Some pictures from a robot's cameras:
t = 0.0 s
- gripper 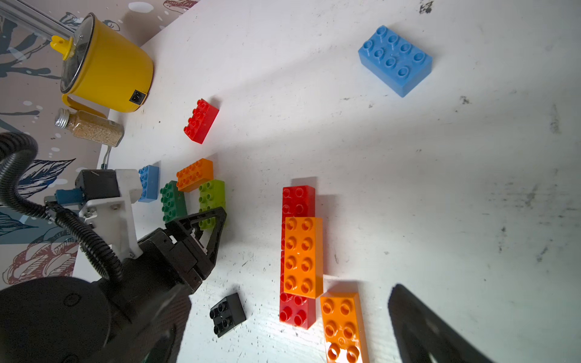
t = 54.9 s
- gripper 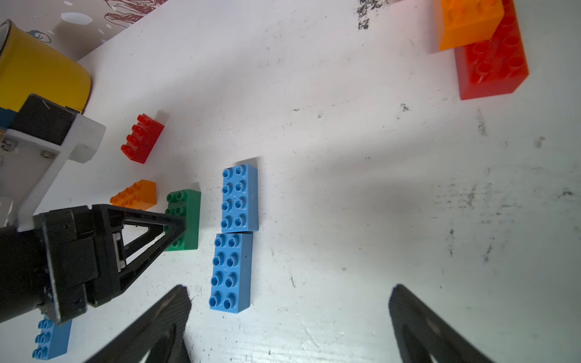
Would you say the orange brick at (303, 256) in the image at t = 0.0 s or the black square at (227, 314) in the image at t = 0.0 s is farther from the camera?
The black square.
